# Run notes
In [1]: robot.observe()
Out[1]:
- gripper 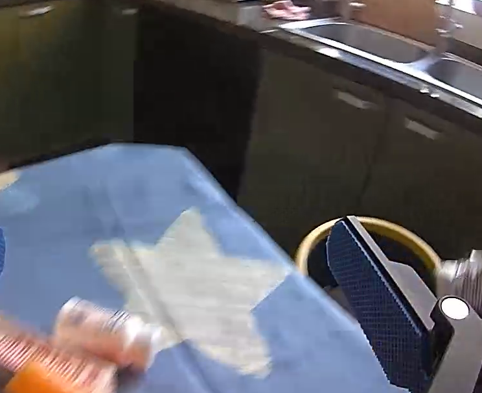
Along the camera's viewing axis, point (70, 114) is 1.655 m out.
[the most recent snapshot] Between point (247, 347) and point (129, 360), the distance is 0.113 m.
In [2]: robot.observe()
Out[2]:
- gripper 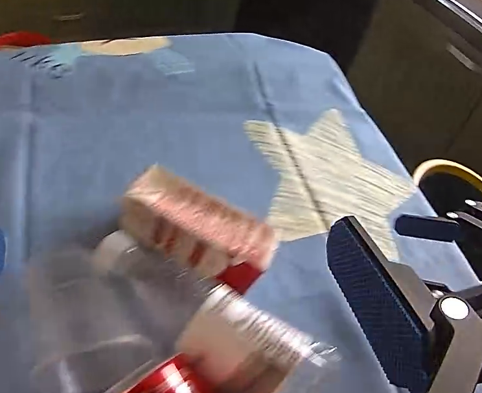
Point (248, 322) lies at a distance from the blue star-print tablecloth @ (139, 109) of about 0.263 m.
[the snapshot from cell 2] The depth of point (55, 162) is 0.333 m.
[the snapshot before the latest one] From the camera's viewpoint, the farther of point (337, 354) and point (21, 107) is point (21, 107).
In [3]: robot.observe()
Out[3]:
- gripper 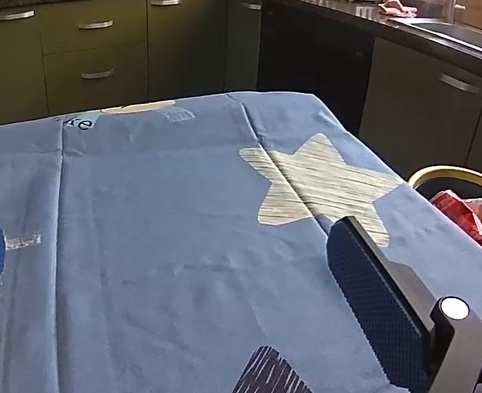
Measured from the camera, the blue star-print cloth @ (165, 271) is 0.348 m away.
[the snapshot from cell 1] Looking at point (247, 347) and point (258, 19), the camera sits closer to point (247, 347).
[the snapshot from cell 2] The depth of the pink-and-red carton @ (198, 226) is 0.279 m.
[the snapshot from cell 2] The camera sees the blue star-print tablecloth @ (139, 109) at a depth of 0.401 m.
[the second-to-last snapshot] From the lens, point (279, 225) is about 0.366 m away.
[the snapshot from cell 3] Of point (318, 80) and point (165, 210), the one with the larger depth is point (318, 80).
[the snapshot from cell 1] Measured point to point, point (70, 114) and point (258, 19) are 1.007 m apart.
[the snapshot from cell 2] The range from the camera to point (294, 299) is 0.323 m.
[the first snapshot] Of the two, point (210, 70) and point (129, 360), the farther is point (210, 70).
